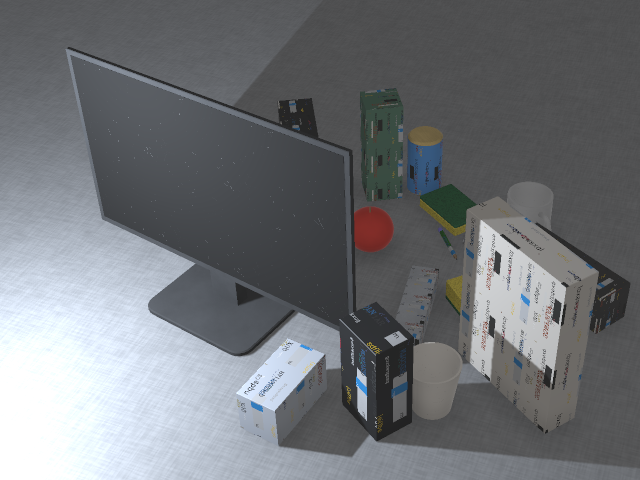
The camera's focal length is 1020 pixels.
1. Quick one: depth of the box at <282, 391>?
1.47 metres.
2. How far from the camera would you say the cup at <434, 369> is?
1.54 metres.
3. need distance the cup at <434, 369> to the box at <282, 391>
0.24 metres.
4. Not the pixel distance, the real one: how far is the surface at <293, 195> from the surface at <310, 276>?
0.14 metres.
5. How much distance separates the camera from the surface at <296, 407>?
1.50 metres.
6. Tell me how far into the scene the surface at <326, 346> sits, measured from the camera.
1.65 metres.
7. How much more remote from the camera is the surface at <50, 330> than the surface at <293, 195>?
0.24 metres.
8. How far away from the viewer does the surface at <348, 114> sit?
2.21 metres.
